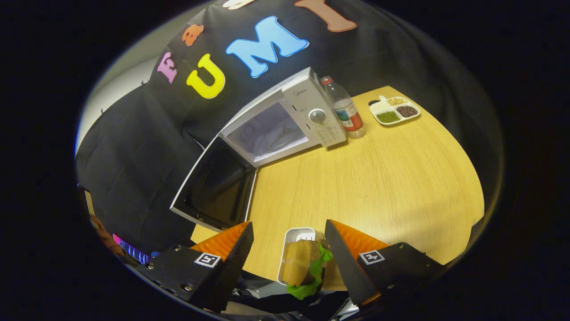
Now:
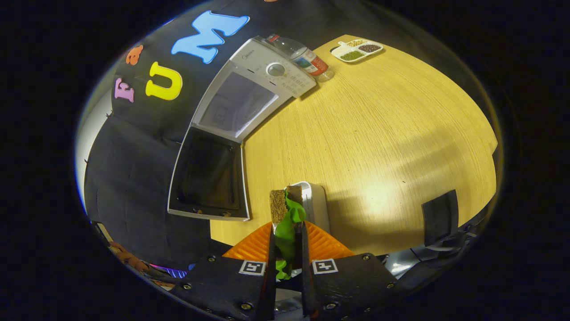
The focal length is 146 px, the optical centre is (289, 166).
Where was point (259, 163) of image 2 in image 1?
[268, 194]
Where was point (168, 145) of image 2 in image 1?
[185, 138]
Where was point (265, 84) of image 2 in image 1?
[301, 124]
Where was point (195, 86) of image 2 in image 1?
[233, 96]
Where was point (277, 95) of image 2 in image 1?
[307, 138]
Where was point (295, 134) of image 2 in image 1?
[312, 181]
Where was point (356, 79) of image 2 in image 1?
[384, 145]
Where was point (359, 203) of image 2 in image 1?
hidden
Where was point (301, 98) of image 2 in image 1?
[327, 148]
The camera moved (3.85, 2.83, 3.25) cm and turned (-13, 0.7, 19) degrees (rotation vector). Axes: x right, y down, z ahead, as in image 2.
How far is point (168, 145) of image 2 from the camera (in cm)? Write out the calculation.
Same point in image 1: (185, 138)
Lens distortion: too large to triangulate
Estimated depth: about 92.0 cm
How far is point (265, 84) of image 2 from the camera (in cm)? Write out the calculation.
Same point in image 1: (301, 124)
Lens distortion: too large to triangulate
Estimated depth: about 34.0 cm
